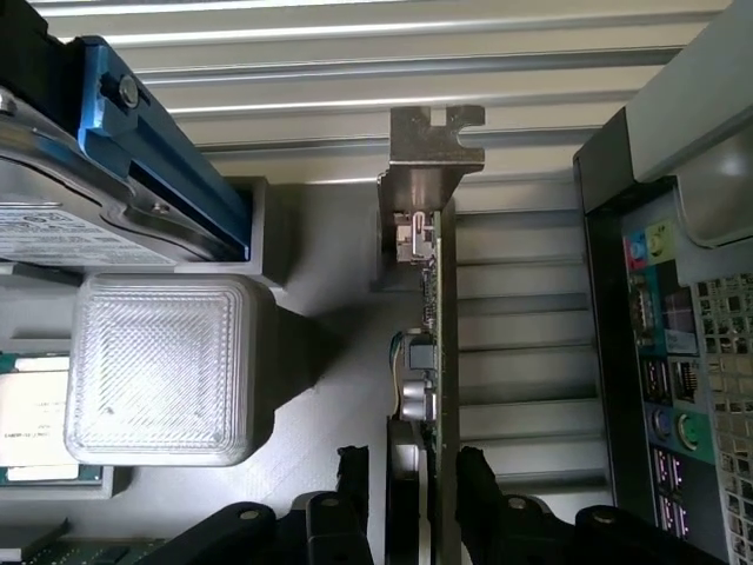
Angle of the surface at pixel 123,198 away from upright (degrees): 5 degrees
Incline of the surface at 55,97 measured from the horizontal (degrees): 82 degrees
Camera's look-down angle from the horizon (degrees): 80 degrees
